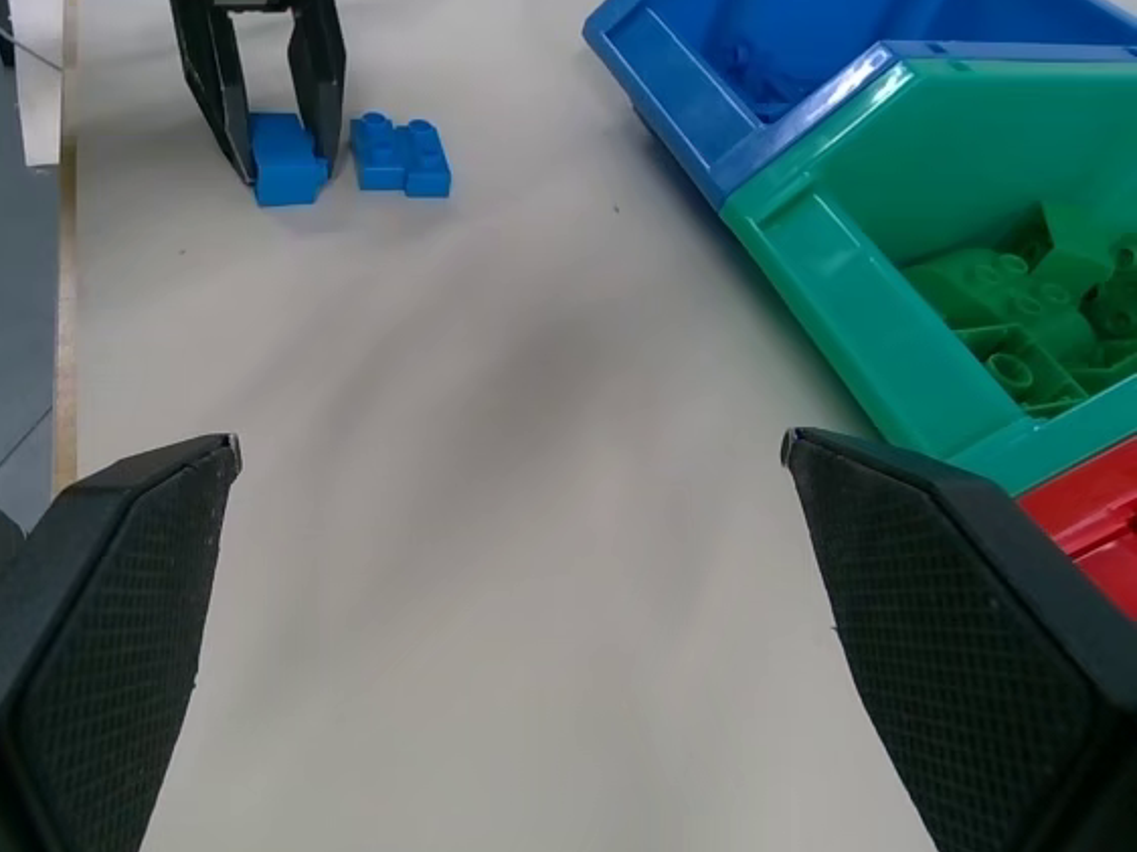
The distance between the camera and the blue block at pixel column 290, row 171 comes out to 26 centimeters.
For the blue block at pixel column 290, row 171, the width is 2 centimeters.
